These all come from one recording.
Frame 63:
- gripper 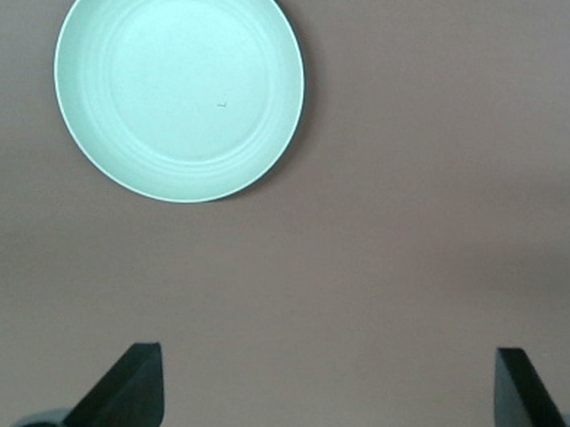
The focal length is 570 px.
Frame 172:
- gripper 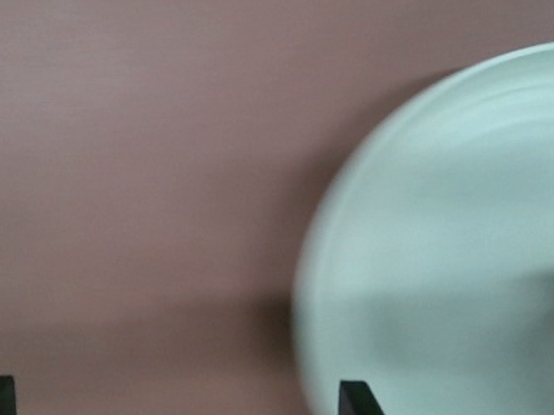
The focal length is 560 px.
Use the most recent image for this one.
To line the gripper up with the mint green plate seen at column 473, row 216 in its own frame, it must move 0.04 m up.
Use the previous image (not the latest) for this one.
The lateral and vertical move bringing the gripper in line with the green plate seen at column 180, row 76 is 0.17 m to the left and 0.09 m up.
